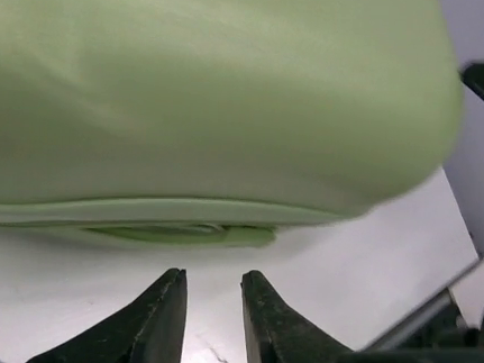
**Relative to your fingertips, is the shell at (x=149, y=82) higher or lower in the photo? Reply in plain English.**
In the photo, the shell at (x=149, y=82) appears higher than the fingertips.

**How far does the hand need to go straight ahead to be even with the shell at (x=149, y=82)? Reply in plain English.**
Along where the gripper points, the separation between its tips and the shell at (x=149, y=82) is 6.9 cm.

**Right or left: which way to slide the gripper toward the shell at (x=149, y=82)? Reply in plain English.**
The side of the gripper that the shell at (x=149, y=82) is on is the left.

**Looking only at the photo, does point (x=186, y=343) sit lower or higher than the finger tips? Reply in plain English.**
In the photo, point (x=186, y=343) appears lower than the finger tips.

